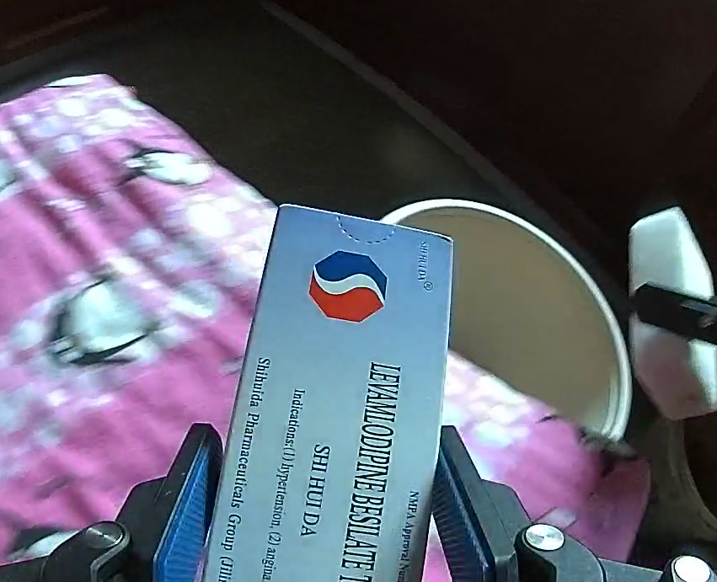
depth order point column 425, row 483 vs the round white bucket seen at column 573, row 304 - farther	the round white bucket seen at column 573, row 304
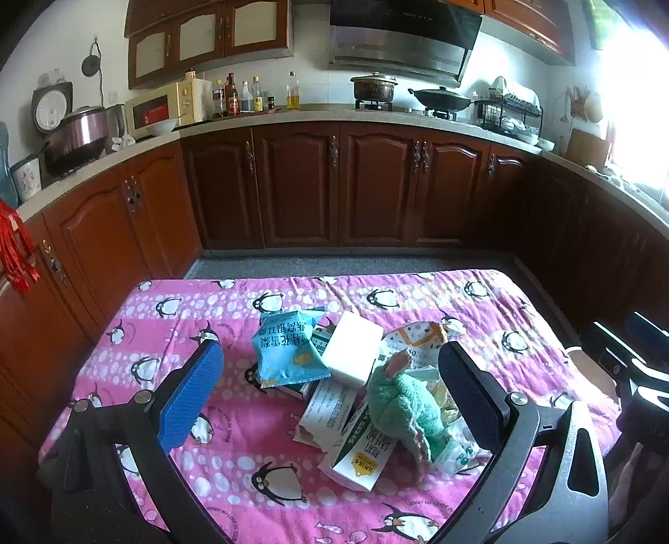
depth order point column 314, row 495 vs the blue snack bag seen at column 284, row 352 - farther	the blue snack bag seen at column 284, row 352
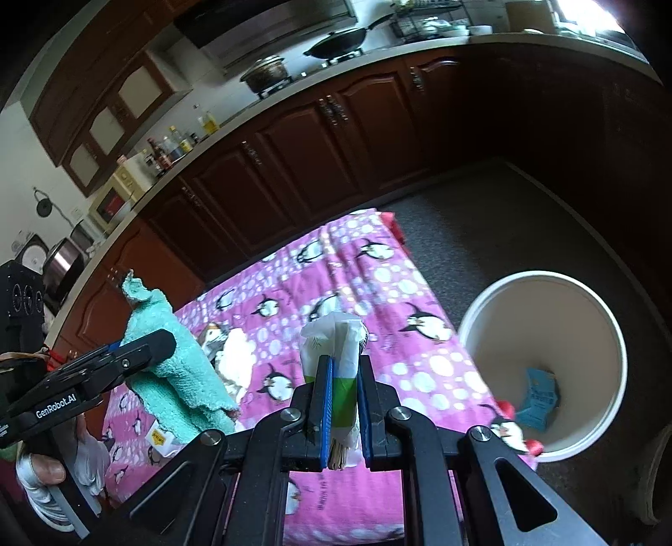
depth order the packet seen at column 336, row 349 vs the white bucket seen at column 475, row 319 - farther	the white bucket
